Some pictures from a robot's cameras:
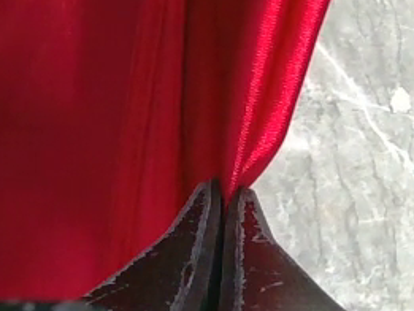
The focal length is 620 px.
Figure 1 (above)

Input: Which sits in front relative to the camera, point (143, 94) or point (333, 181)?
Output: point (143, 94)
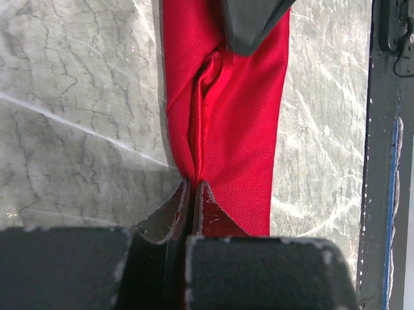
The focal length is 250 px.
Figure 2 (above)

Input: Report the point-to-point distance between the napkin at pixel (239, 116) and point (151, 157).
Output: approx. 6.2 cm
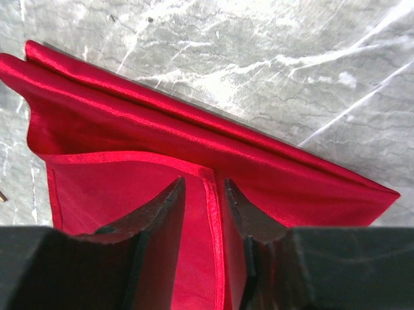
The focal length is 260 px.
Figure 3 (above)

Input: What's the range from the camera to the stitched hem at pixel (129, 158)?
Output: approx. 18.1 cm
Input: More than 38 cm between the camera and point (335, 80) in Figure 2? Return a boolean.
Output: false
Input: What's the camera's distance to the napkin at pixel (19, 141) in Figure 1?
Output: approx. 17.2 cm
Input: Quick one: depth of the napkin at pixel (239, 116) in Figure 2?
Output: approx. 16.3 cm
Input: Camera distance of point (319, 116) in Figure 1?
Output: approx. 22.1 cm
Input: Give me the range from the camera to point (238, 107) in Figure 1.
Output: approx. 14.1 cm
